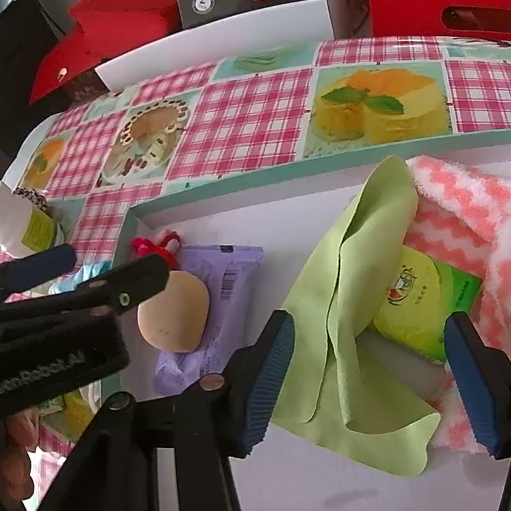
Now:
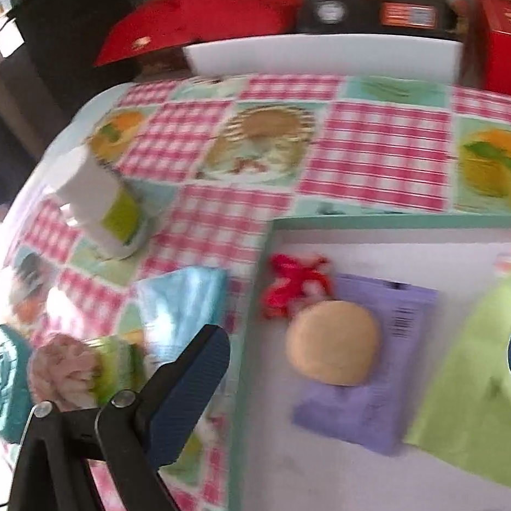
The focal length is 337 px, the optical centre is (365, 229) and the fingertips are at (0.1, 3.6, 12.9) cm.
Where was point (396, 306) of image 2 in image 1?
[225, 269]
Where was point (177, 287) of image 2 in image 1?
[74, 284]
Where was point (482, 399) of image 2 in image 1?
[321, 362]
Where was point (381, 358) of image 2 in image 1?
[210, 322]
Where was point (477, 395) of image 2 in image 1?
[314, 358]
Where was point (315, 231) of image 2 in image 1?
[169, 211]
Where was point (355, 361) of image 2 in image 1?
[182, 326]
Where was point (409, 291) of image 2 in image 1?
[239, 252]
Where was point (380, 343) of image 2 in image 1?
[209, 308]
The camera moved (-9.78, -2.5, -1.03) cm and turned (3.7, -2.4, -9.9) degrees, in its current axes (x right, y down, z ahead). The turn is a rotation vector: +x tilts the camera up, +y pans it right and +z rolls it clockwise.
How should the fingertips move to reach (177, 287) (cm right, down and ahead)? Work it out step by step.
In image 1: (74, 284)
Lens distortion: too large to triangulate
Depth by eye ≈ 21.4 cm
Right of the camera ≈ -13.7 cm
Down from the camera ≈ 4.2 cm
From the fingertips = (right, down, depth) - fingertips = (-13.7, 4.2, 21.4) - (0.1, 3.6, 12.9) = (-13.8, 0.6, 8.5) cm
If I closed now, would that point be between the fingertips? no
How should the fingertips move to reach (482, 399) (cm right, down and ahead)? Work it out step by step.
In image 1: (321, 362)
Lens distortion: too large to triangulate
Depth by eye ≈ 17.2 cm
Right of the camera ≈ 6.9 cm
Down from the camera ≈ 10.0 cm
From the fingertips = (right, down, depth) - fingertips = (6.9, 10.0, 17.2) - (0.1, 3.6, 12.9) = (6.8, 6.4, 4.3) cm
If I closed now, would that point be between the fingertips? no
